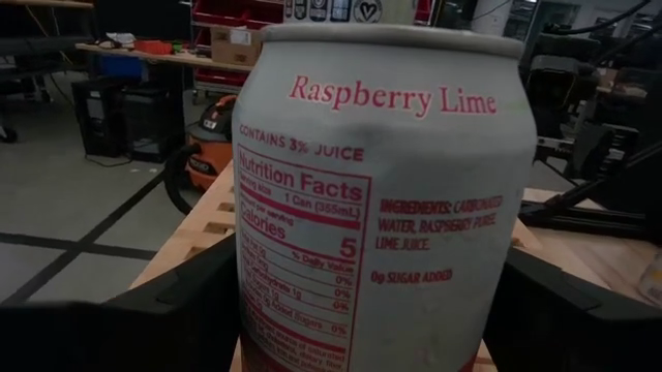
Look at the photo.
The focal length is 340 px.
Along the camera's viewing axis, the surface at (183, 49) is 257.1 cm out.
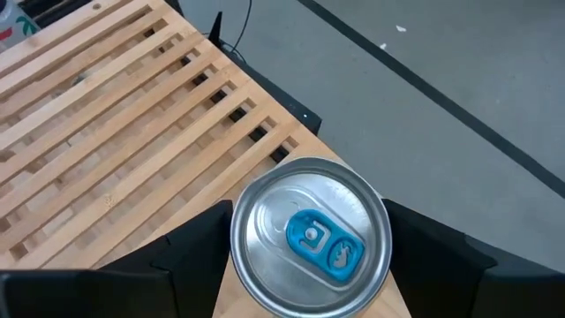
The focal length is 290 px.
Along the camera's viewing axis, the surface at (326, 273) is 8.5 cm out.
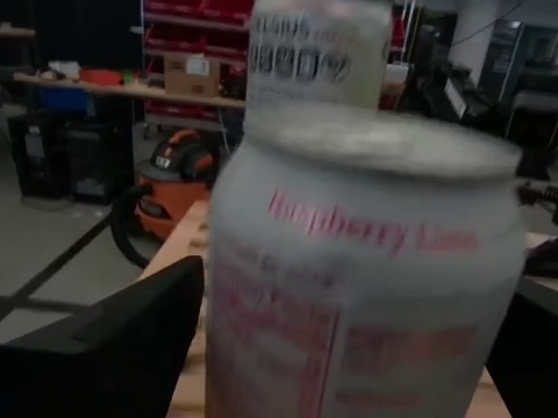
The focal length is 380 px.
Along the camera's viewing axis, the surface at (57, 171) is 254.3 cm out.
